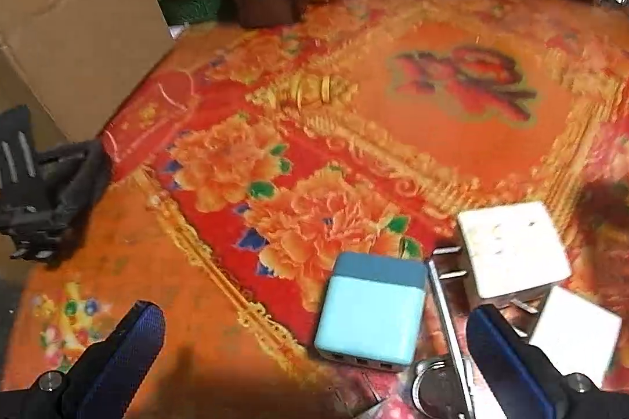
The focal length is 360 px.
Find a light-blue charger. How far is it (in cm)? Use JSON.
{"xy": [372, 310], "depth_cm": 14.2}
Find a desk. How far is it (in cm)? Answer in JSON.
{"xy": [441, 114], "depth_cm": 25.7}
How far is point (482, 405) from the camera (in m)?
0.127
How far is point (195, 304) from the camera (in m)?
0.192
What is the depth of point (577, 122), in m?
0.231
